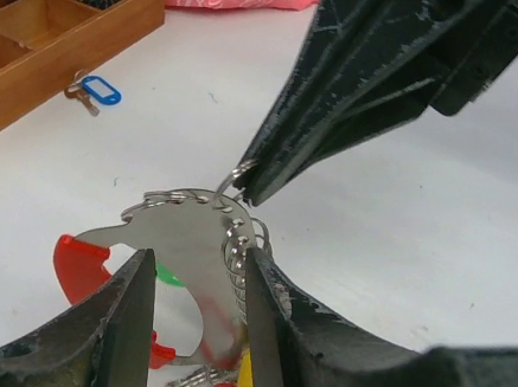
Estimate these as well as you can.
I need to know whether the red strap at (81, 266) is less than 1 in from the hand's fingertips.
no
